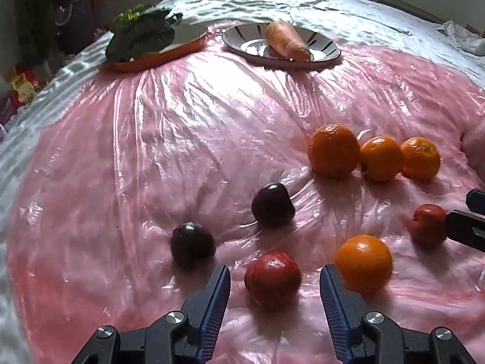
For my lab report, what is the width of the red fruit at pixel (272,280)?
3.2 centimetres.

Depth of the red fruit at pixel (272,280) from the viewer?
12.6 centimetres.

